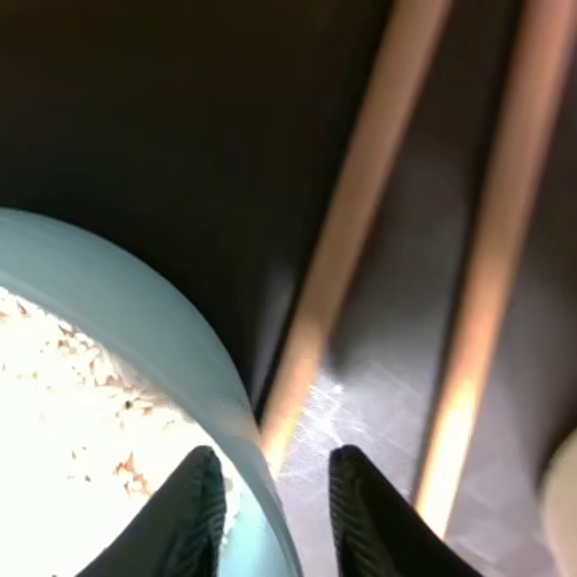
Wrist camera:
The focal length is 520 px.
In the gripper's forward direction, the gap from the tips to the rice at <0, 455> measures 1 cm.
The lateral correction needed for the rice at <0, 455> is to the left.
